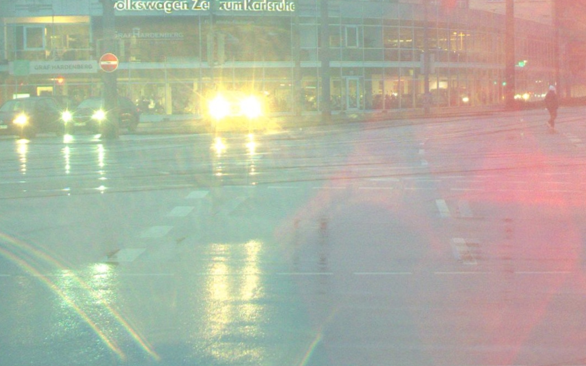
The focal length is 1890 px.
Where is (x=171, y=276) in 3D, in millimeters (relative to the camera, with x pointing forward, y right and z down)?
(60550, -3885, 2986)

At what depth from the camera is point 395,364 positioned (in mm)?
11254

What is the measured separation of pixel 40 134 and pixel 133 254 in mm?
4835

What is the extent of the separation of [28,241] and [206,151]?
20.8 feet

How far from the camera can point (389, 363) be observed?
35.6 feet

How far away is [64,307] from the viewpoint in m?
60.3

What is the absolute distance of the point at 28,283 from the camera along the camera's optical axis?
6017 cm

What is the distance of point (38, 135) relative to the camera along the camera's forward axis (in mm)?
60225

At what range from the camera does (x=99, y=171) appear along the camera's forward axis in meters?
60.5

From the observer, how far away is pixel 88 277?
60.5 metres

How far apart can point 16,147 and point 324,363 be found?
4999cm

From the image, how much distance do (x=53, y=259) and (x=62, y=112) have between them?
470cm

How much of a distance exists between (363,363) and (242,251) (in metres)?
49.9

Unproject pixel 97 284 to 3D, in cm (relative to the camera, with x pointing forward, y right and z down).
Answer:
(6046, -623, 321)

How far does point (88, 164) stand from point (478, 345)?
4908cm

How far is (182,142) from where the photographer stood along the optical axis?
199 ft

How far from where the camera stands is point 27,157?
6007 cm

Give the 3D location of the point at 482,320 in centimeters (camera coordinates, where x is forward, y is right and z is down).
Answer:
(1326, 132, 95)
